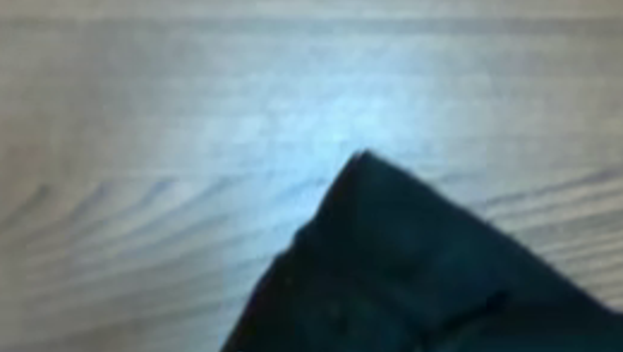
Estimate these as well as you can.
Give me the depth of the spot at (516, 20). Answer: 18.3 in
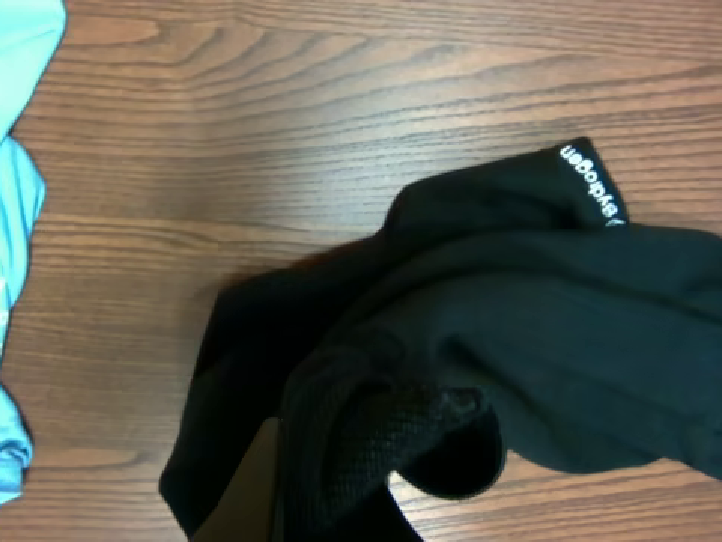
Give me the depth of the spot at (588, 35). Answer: 13.1 in
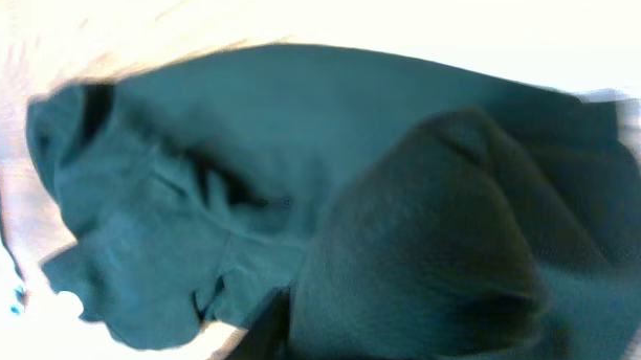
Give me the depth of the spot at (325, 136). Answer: 8.0 in
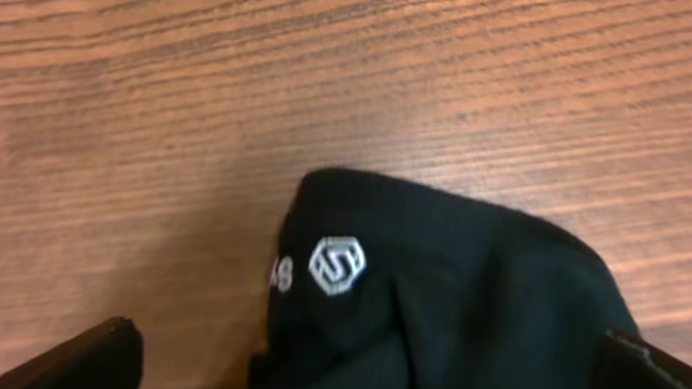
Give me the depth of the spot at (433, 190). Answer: 6.8 in
